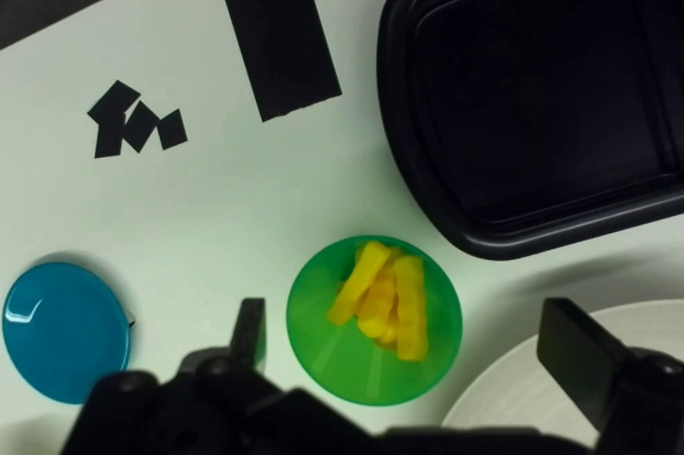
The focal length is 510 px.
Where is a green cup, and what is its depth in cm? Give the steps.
Pixel: (324, 346)
Opposite edges: (286, 320), (462, 320)
Size in the image = 462 - 286 = 176 px
Actual size ≈ 8.2 cm
Depth = focal length · actual size / size in the image = 510 · 8.2 / 176 = 23.8 cm
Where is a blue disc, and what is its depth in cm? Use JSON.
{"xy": [64, 332], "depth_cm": 34.4}
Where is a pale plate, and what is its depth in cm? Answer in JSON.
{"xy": [673, 332], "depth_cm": 25.3}
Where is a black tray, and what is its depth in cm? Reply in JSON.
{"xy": [550, 138], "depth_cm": 26.8}
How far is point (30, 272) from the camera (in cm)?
33.9
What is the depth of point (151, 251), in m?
0.33
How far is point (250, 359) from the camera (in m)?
0.12
